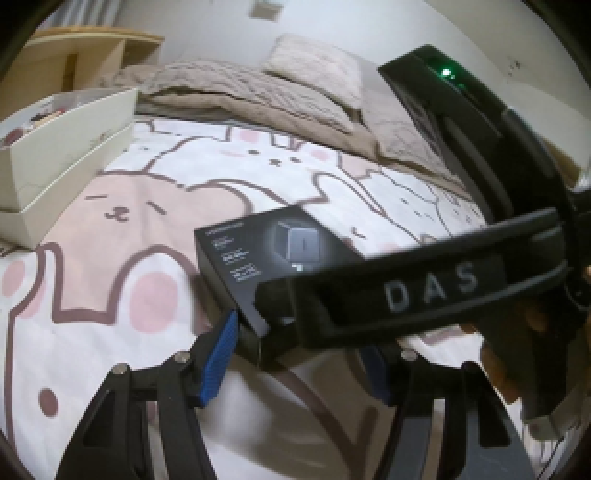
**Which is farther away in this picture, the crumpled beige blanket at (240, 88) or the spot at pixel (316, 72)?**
Looks like the spot at pixel (316, 72).

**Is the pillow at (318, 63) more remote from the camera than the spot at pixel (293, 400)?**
Yes

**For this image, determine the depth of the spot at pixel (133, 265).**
It's about 16.4 cm away.

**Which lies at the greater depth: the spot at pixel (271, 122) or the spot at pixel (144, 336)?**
The spot at pixel (271, 122), I'd say.

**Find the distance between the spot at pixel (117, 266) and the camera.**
About 15.5 cm.

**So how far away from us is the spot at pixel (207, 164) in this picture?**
32.7 cm, roughly.

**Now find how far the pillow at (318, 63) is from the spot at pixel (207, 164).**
It comes to 63.1 cm.

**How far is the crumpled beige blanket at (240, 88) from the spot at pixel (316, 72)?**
approx 30.3 cm

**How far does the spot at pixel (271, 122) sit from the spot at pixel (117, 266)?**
Roughly 55.8 cm in a straight line.

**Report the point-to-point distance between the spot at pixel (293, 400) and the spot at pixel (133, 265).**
Somewhere around 16.8 cm.

